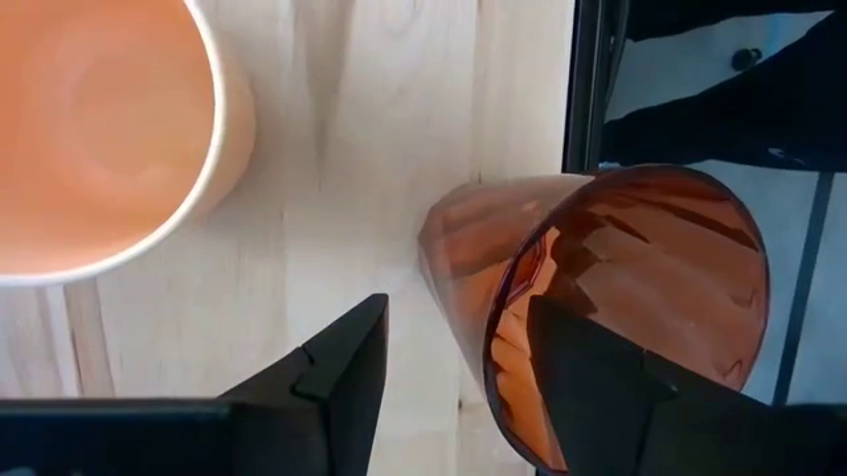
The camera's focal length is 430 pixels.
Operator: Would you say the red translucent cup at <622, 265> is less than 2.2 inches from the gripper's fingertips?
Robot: nope
